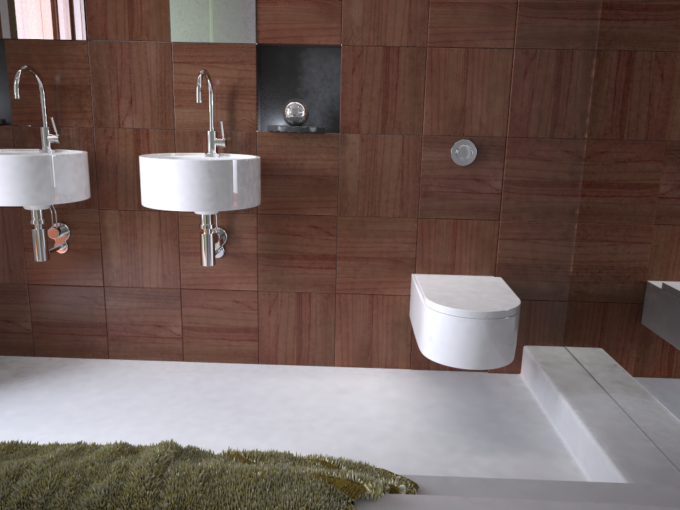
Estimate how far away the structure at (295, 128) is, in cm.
224.8
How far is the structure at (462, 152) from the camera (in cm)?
222.4
